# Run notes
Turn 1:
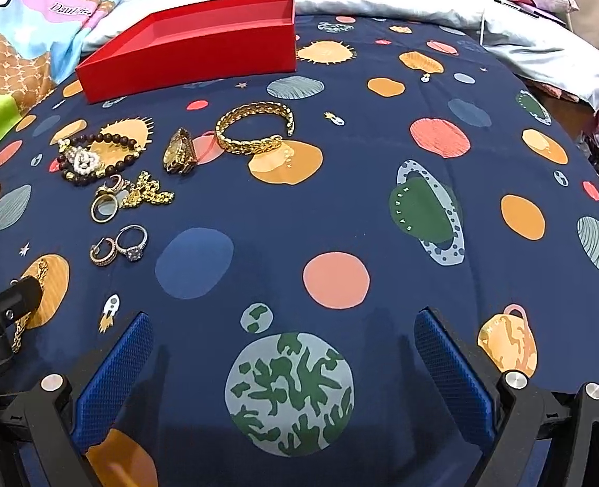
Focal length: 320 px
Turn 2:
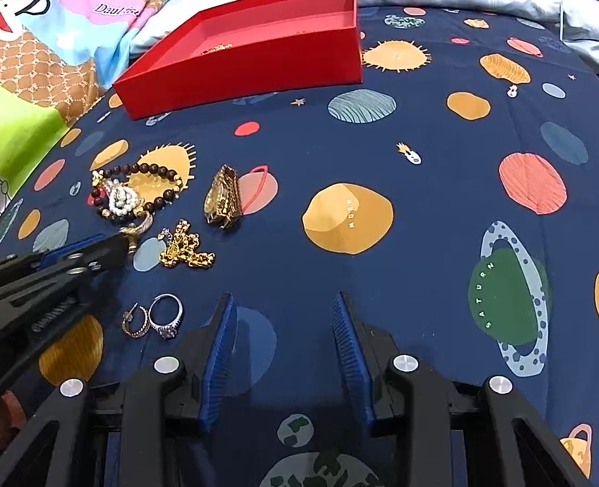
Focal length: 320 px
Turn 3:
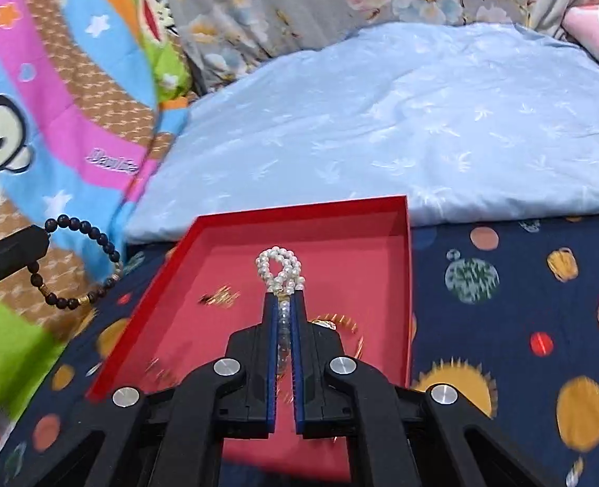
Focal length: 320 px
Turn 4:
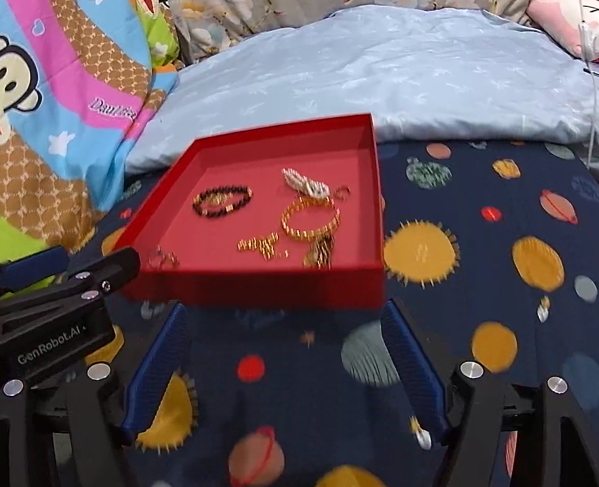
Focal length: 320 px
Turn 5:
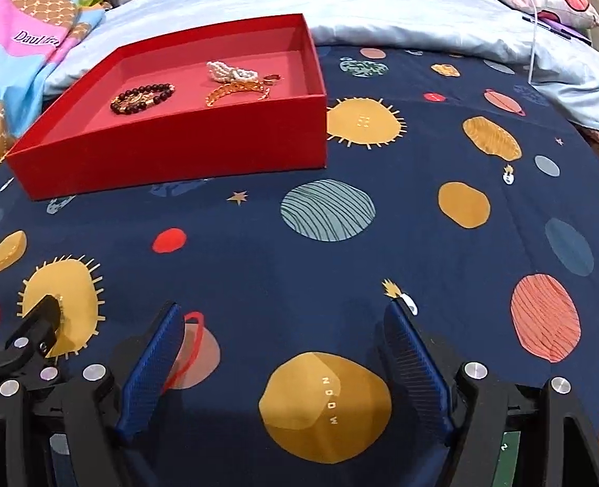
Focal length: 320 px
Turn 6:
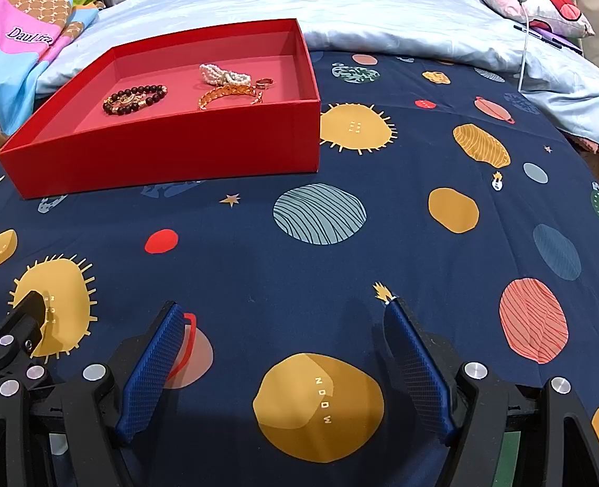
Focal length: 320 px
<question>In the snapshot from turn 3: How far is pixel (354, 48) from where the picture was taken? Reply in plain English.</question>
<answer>Pixel (354, 48) is at a depth of 0.836 m.</answer>
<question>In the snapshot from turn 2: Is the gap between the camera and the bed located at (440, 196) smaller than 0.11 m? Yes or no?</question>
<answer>No.</answer>
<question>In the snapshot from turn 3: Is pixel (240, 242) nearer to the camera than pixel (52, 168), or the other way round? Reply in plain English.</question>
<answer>Between pixel (52, 168) and pixel (240, 242), the lens is nearest to pixel (240, 242).</answer>
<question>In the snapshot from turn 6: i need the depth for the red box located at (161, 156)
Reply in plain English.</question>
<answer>The distance between the lens and the red box located at (161, 156) is 0.179 m.</answer>
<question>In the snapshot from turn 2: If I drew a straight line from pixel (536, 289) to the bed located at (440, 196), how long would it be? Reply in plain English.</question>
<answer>In the real scene, pixel (536, 289) and the bed located at (440, 196) are separated by 0.071 m, point to point.</answer>
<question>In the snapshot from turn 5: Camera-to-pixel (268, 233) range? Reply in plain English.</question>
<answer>From the lens, pixel (268, 233) is about 0.168 m away.</answer>
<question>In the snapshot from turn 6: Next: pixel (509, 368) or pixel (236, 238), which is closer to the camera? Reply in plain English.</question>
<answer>Of the two, pixel (509, 368) and pixel (236, 238), the one nearest the camera is pixel (509, 368).</answer>
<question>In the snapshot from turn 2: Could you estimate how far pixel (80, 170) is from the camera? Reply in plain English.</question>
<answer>The camera is separated from pixel (80, 170) by 0.268 m.</answer>
